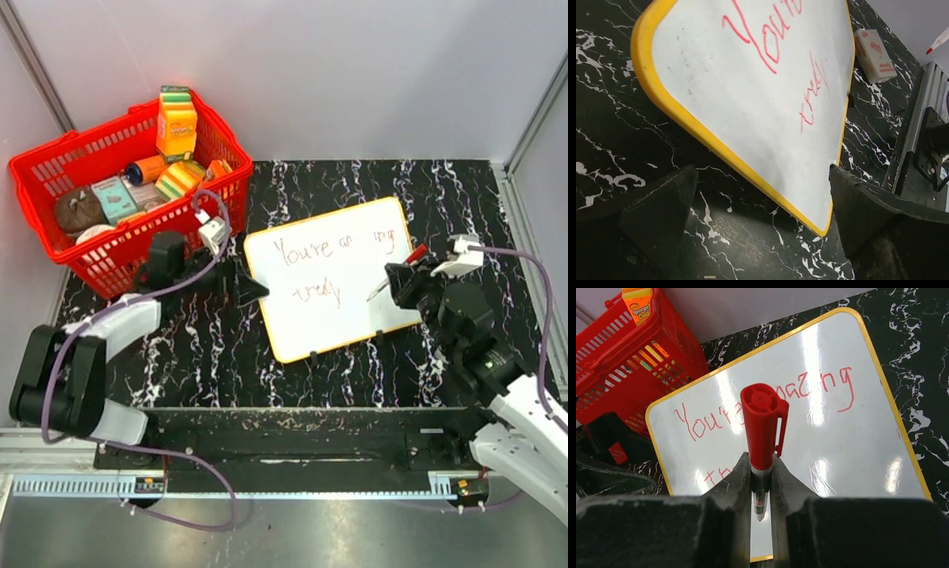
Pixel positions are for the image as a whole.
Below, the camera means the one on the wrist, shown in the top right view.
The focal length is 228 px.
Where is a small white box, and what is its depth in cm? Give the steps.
Location: (873, 55)
Endpoints: (860, 29), (884, 81)
Size in the image = sqrt((884 - 860)**2 + (81 - 29)**2) = 57 px
True size ~ 12.2 cm
Depth = focal length * true size / size in the image = 228 * 12.2 / 57 = 48.8 cm
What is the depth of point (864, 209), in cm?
9.6
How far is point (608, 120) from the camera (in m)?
0.23
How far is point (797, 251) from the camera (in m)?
0.28
